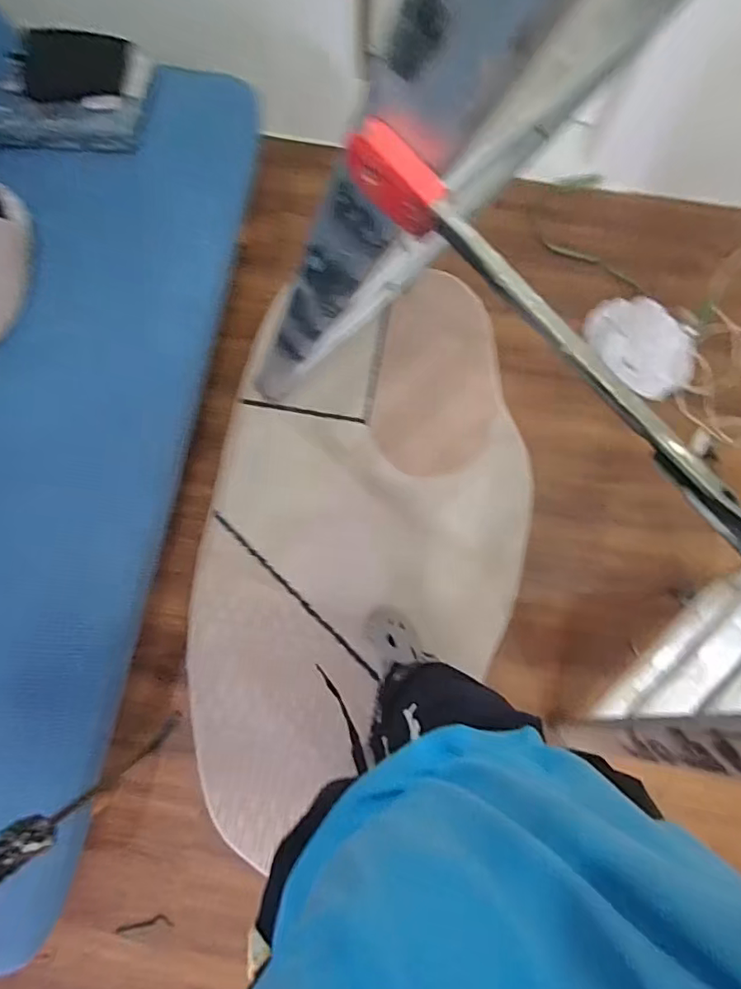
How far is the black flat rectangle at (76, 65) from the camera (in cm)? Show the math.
Opposite edges: (21, 60), (128, 60)
True span ≈ 22.1 cm
Span in the image = 128 − 21 = 107 px
Focal length ≈ 540 px
Depth = focal length × true span / span in the image = 540 × 22.1 / 107 = 111.5 cm
